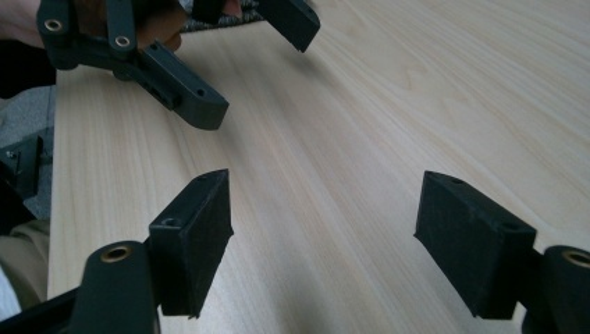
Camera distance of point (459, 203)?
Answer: around 8.0cm
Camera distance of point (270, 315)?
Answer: around 13.1cm
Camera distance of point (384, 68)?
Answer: around 22.3cm
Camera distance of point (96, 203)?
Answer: around 17.4cm
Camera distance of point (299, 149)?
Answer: around 18.5cm
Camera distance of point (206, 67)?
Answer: around 24.6cm
